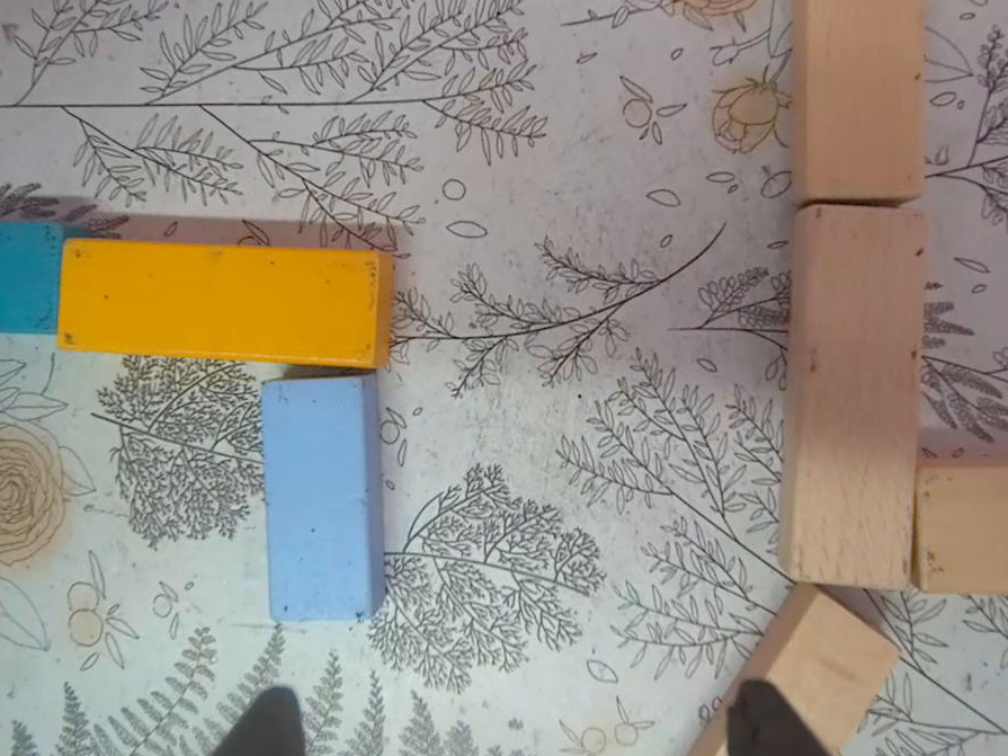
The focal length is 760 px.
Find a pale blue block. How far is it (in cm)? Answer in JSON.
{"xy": [321, 496], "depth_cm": 20.5}
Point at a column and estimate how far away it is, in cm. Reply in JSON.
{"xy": [854, 110], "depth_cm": 19.4}
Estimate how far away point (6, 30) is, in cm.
23.1
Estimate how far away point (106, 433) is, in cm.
22.6
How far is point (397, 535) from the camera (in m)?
0.22
